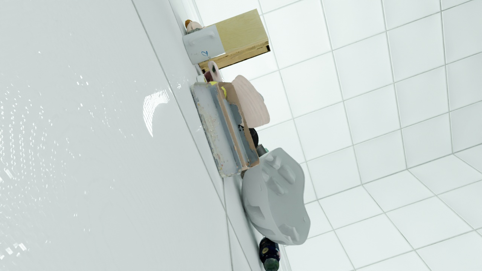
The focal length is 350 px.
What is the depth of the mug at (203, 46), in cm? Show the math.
Edge pixels: (186, 51), (220, 38)
Real size ≈ 10.0 cm
Size in pixels = √((220 − 186)² + (51 − 38)²) = 36 px
Depth = focal length × real size / size in pixels = 350 × 10.0 / 36 = 97.2 cm
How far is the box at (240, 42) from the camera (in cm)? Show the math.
Edge pixels: (210, 59), (268, 38)
Real size ≈ 21.5 cm
Size in pixels = √((268 − 210)² + (59 − 38)²) = 62 px
Depth = focal length × real size / size in pixels = 350 × 21.5 / 62 = 121.4 cm
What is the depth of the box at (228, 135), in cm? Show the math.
Edge pixels: (210, 82), (241, 172)
Real size ≈ 21.8 cm
Size in pixels = √((241 − 210)² + (172 − 82)²) = 95 px
Depth = focal length × real size / size in pixels = 350 × 21.8 / 95 = 80.3 cm
